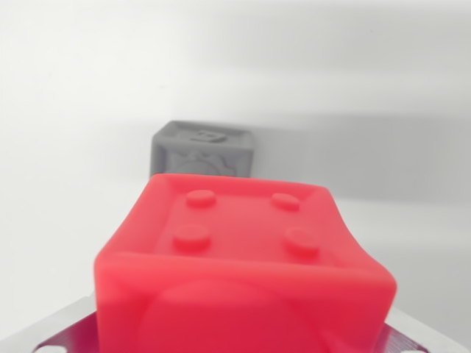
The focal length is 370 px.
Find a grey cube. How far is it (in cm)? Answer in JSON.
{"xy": [185, 147], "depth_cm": 19.8}
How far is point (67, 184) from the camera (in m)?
0.258
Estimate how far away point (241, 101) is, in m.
0.241
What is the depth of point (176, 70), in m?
0.236
